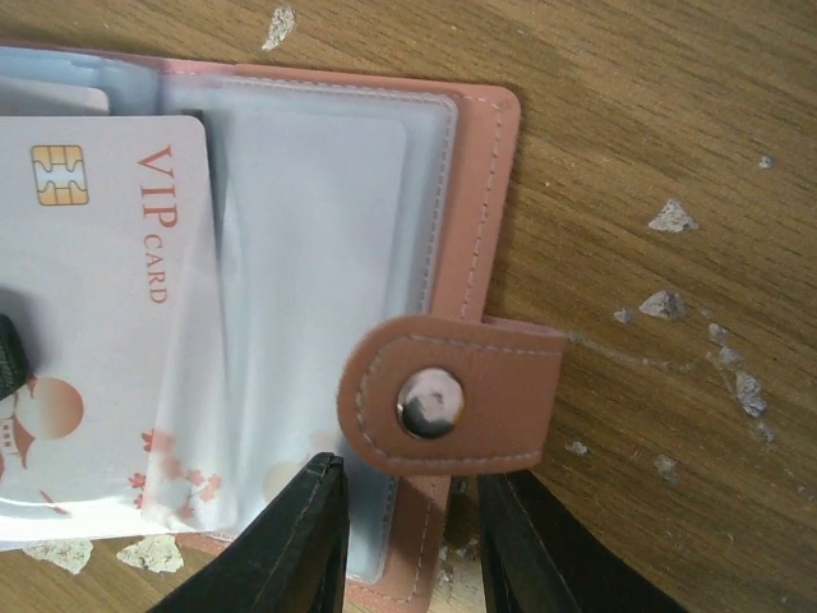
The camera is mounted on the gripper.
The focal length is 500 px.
In this camera frame, the fingers aim at the VIP card at (x=102, y=295) once they move up.
Compared with the jaws, the VIP card at (x=102, y=295) is off to the left.
The forward distance from the fingertips along the approach axis to the VIP card at (x=102, y=295) is 0.017m.
